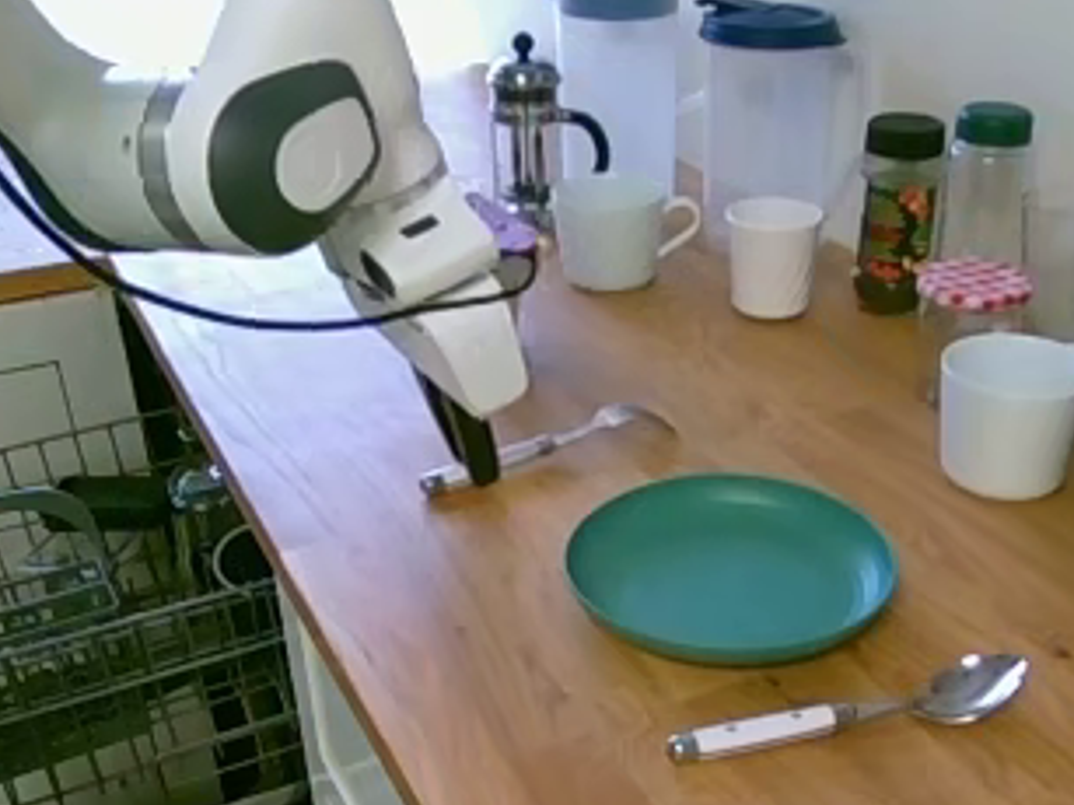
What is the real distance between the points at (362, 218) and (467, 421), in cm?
15.8
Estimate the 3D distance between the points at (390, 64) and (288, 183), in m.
0.11
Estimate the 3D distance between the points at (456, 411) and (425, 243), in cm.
13.6
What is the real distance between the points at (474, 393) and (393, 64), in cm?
17.9
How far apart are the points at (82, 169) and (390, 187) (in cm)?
15.6
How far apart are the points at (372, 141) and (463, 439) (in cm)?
22.1
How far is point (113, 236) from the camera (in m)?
0.71
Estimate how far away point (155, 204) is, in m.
0.67
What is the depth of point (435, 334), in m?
0.75
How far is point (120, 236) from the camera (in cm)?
70.8
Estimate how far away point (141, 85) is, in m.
0.68
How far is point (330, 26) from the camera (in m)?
0.69
